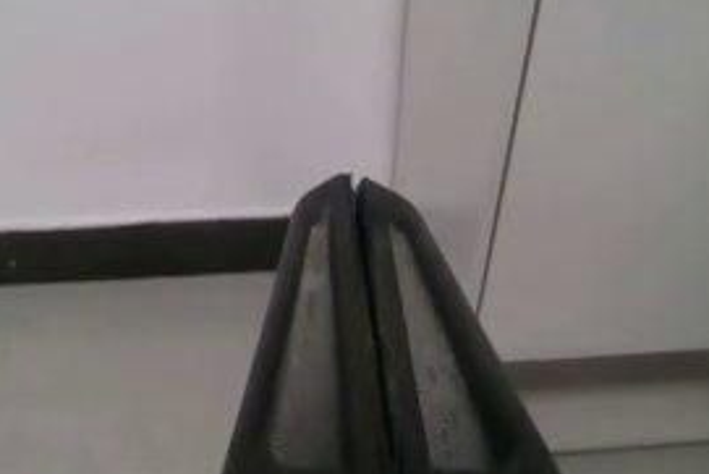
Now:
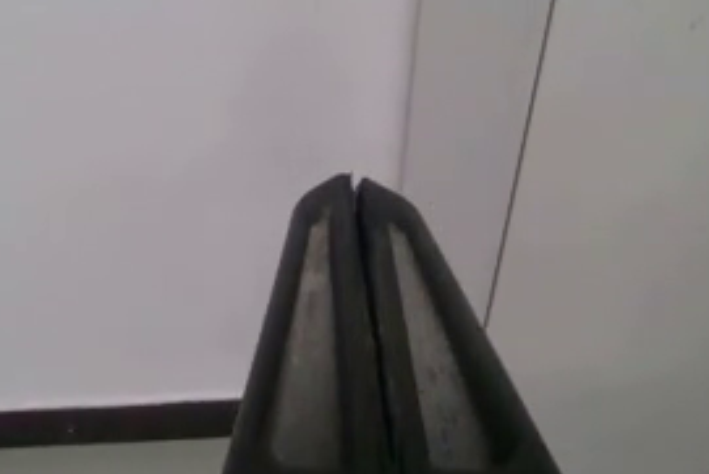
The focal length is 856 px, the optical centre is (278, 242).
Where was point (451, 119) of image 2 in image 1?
out of view
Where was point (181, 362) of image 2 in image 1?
[146, 165]
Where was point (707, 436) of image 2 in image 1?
out of view
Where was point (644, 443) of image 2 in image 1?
out of view
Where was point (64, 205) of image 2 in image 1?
out of view
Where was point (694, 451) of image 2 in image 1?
out of view
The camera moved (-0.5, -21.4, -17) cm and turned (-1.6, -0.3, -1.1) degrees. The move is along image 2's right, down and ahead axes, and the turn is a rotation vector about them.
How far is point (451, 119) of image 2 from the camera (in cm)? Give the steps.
Same point in image 1: out of view, so can't triangulate
Estimated depth ≈ 57.4 cm
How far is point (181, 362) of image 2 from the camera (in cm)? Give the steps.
Same point in image 1: (146, 165)
Lens distortion: small
Without the rotation = (146, 165) rotated by (1.6, 0.3, 1.1) degrees = (152, 138)
Parallax in y = 138 - 362 = -224 px
Pixels from centre = 138 - 242 = -104 px
Depth = (focal length * move down - pixels from centre * move ahead) / parallax = (856 * (-21.4) - (-104) * (-17)) / (-224) = (-18318.4 - 1768) / (-224) = -20086.4 / (-224) = 89.7 cm
